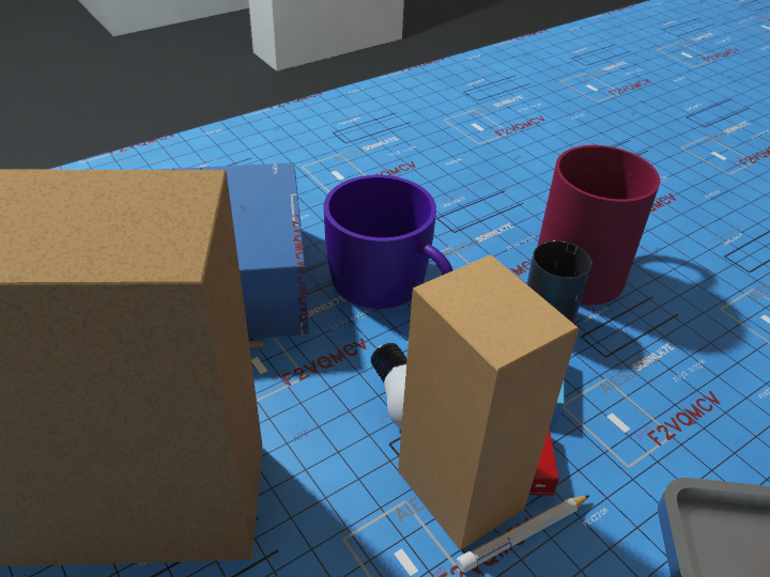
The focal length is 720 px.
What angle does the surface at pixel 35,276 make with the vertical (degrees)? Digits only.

90

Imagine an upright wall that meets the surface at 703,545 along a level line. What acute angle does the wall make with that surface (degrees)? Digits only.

90

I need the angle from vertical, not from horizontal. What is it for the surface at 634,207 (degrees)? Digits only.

0

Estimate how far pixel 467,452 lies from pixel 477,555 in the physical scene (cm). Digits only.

9.0

